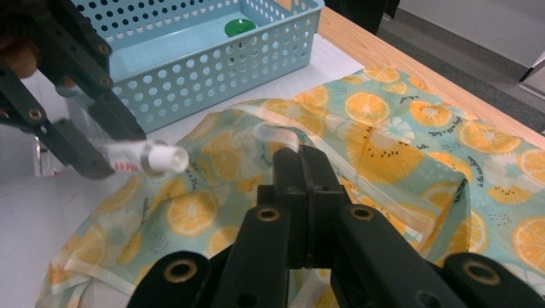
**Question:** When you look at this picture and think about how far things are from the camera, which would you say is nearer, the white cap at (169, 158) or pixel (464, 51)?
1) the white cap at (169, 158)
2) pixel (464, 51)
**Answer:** 1)

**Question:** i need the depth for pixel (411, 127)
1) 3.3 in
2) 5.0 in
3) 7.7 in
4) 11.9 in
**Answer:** 4)

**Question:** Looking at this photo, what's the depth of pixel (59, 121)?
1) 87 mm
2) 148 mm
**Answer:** 2)

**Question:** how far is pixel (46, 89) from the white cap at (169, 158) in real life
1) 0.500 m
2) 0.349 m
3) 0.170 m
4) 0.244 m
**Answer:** 2)

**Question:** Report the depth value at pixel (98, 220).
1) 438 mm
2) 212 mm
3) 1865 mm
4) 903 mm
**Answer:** 2)

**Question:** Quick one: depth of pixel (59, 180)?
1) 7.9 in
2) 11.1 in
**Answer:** 2)

